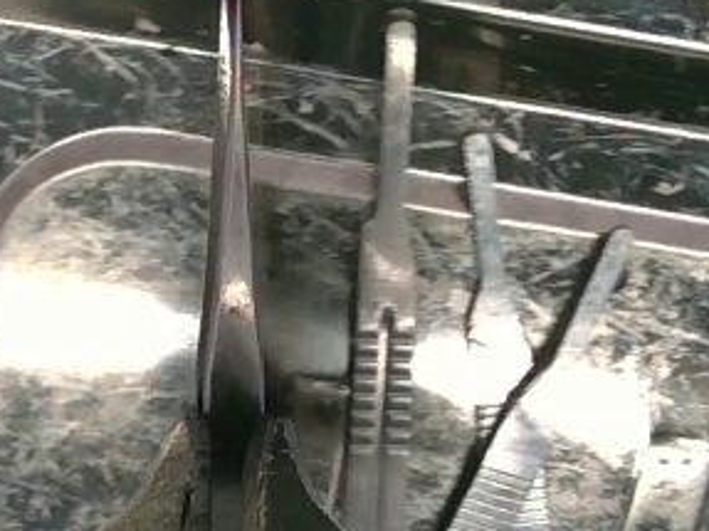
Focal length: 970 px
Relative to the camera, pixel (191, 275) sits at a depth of 14.9 centimetres.
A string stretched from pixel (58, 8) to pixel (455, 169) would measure 6.2 centimetres.
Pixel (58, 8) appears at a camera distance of 13.6 centimetres.
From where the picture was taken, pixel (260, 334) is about 15.2 centimetres away.
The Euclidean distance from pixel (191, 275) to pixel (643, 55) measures 7.4 centimetres.
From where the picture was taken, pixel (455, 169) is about 14.5 centimetres away.
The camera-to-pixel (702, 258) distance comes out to 14.9 centimetres.
